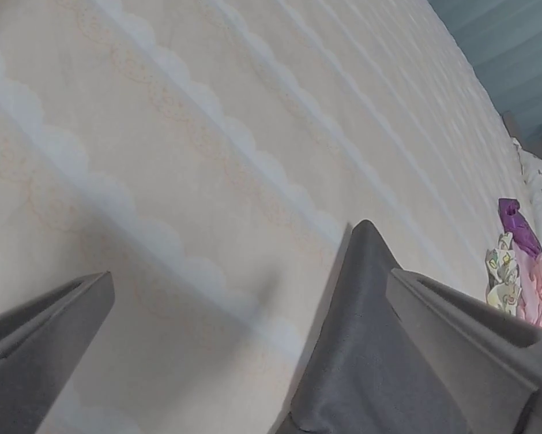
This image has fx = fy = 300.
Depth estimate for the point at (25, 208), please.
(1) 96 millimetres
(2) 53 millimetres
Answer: (1) 96 millimetres
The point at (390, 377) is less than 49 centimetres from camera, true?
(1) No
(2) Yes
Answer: (2) Yes
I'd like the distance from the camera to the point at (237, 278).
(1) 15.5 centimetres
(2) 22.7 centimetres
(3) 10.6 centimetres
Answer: (1) 15.5 centimetres
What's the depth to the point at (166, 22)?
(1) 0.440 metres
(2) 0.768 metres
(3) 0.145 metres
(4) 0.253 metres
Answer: (3) 0.145 metres
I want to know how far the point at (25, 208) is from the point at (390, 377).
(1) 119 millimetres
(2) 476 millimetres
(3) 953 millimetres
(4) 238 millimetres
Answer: (4) 238 millimetres
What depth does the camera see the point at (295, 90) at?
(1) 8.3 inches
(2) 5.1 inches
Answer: (1) 8.3 inches
